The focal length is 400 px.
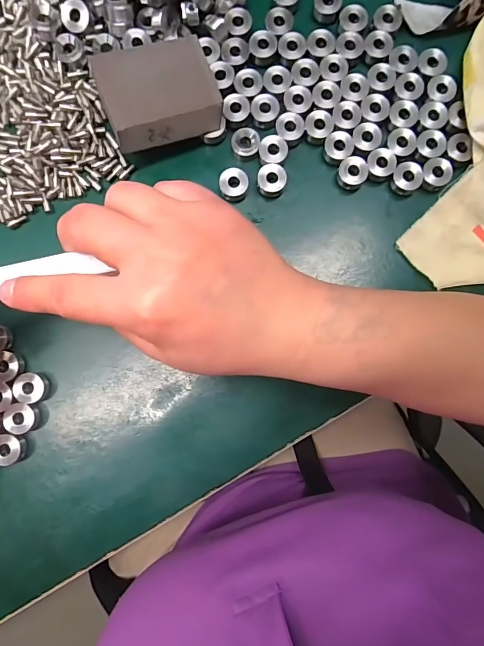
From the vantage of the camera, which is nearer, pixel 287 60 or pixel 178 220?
pixel 178 220

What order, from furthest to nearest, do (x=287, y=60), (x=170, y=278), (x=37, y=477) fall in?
1. (x=287, y=60)
2. (x=37, y=477)
3. (x=170, y=278)

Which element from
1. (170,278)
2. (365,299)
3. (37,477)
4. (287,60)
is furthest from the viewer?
(287,60)

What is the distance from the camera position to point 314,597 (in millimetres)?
225

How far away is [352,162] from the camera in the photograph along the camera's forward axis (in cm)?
26.7

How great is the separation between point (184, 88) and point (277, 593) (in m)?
0.31

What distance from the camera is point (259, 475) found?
46.4 cm

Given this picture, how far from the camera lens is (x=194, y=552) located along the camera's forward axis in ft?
0.89

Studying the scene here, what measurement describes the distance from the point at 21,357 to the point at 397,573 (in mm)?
271

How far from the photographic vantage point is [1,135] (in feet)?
0.92

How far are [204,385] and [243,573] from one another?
122 mm

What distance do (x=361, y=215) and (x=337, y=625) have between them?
25.2 cm

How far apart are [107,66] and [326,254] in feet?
0.59

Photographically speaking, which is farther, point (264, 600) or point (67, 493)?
point (67, 493)

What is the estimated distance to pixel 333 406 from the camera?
0.26 m

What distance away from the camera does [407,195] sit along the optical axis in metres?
0.28

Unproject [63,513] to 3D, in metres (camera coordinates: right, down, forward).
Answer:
(-0.117, 0.125, 0.255)

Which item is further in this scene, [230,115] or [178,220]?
[230,115]

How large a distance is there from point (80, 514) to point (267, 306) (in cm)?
19.3

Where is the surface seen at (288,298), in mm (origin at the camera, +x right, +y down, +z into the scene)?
(22, -11, 186)

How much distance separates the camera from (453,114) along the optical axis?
28.2cm

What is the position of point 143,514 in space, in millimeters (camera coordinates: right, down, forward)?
(-65, 127, 256)

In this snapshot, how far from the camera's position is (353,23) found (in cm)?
28.4
